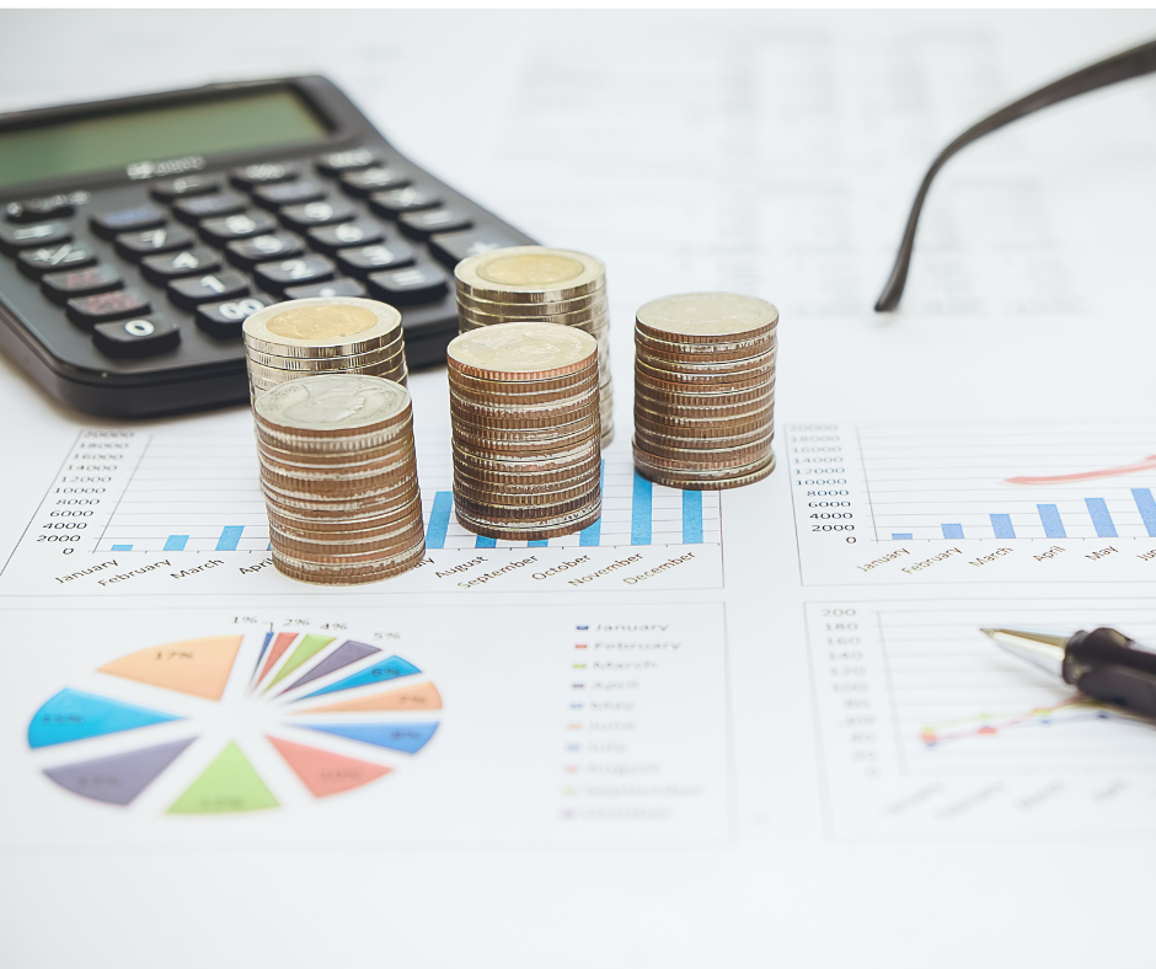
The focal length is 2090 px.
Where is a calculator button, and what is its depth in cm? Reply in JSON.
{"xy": [467, 245], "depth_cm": 38.8}
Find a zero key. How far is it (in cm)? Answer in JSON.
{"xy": [137, 336], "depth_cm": 35.3}
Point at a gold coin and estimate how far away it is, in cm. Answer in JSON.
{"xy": [321, 327], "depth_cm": 33.0}
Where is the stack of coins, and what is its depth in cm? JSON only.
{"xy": [525, 429], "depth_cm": 31.3}
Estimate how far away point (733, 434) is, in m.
0.329
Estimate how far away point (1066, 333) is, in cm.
38.2
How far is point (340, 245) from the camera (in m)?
0.388
